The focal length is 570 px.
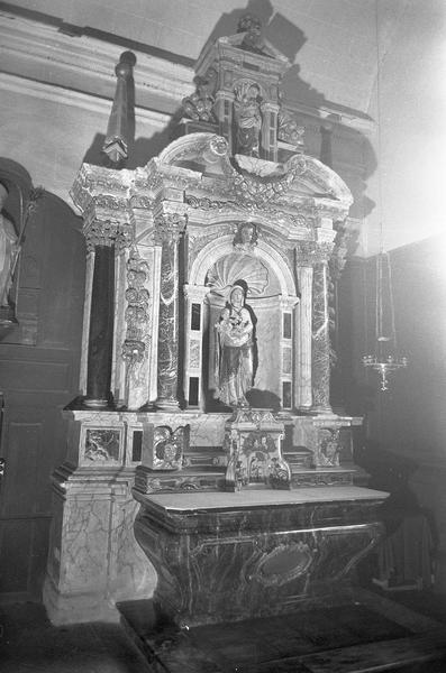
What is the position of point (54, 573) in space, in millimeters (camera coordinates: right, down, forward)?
(-1513, 2134, 5074)

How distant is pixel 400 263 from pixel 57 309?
4.23 meters

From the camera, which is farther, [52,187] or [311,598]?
[52,187]

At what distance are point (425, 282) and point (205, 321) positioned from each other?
2750mm

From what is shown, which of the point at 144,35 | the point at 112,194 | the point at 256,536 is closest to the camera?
the point at 256,536

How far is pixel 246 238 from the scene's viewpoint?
232 inches

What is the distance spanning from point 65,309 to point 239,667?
12.2 ft

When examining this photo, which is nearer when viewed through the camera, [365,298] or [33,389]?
[33,389]

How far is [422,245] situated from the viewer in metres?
6.86

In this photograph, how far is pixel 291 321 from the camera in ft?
20.3

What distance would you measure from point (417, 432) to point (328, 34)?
519 cm

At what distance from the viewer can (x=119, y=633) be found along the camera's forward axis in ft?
15.4

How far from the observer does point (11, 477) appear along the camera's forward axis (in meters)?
5.51

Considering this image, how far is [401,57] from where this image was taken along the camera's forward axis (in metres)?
7.43

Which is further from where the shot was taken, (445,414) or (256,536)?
(445,414)

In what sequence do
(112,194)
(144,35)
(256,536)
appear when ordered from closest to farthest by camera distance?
(256,536) → (112,194) → (144,35)

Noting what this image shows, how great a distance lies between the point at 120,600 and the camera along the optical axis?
16.4 feet

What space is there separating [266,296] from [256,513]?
8.31 ft

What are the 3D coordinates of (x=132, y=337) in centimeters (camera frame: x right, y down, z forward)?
(-88, 1, 548)

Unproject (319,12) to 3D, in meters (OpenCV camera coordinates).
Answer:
(1.22, -4.11, 7.16)

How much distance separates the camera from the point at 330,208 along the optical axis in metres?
6.18

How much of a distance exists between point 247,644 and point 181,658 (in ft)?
1.90

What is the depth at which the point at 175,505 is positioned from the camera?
14.4 ft
